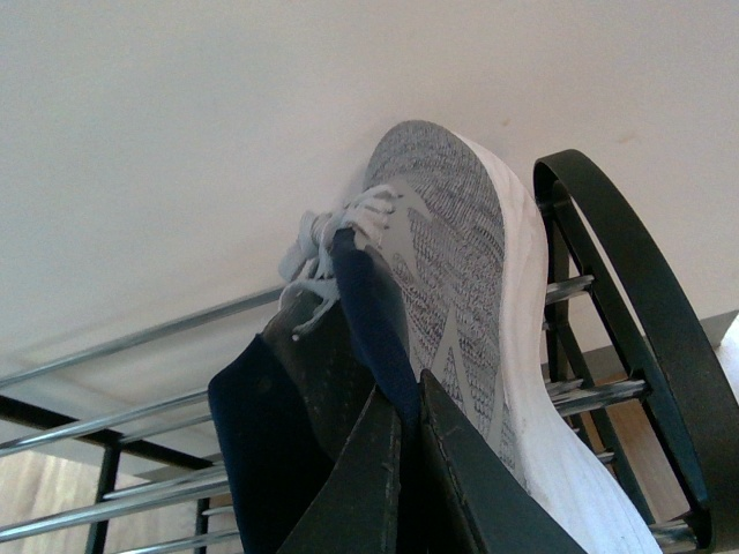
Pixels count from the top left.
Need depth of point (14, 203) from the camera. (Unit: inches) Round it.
11 in
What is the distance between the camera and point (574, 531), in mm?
114 mm
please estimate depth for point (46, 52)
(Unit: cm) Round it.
22 cm
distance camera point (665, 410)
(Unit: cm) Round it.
16 cm
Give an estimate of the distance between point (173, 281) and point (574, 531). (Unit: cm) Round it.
32 cm
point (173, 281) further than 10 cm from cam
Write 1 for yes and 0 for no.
1
